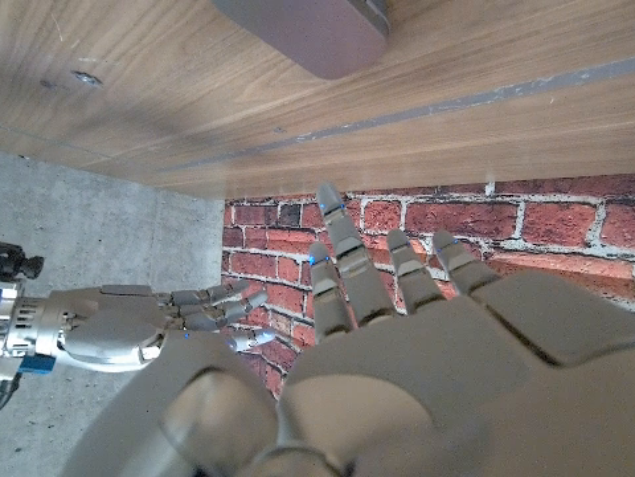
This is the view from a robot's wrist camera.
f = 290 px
### Could you check which is nearer to the camera, the spot at pixel <91, 388> or the spot at pixel <516, 27>?
the spot at pixel <516, 27>

### If I drew a straight line from the spot at pixel <516, 27> to the spot at pixel <430, 117>, how long would it be, in millimeters?
120 millimeters

### Work out how far the spot at pixel <566, 260> is from the camera's viewpoint. [millimeters]
399 millimeters

### Which is further into the scene, the spot at pixel <430, 117> or the spot at pixel <65, 24>?
the spot at pixel <430, 117>

### What depth does the camera see the spot at pixel <131, 107> at, in millimeters?
370 millimeters

### Tell me the distance between the spot at pixel <131, 107> and the spot at pixel <65, 24>. [millimeters]
134 millimeters

